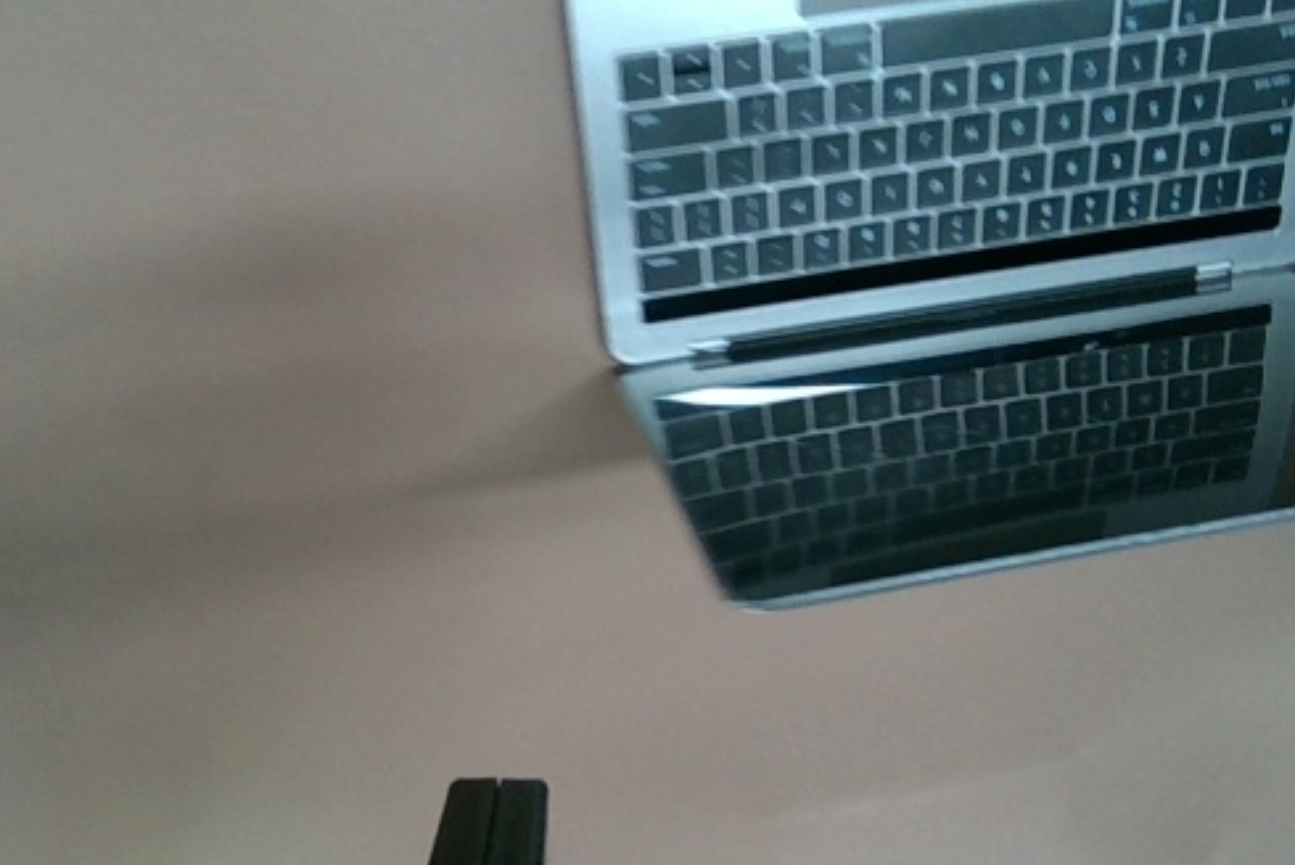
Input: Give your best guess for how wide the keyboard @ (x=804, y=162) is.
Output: 9.9 cm
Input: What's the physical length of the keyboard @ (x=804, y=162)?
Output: 26.9 cm
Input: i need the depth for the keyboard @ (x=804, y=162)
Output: 39.6 cm
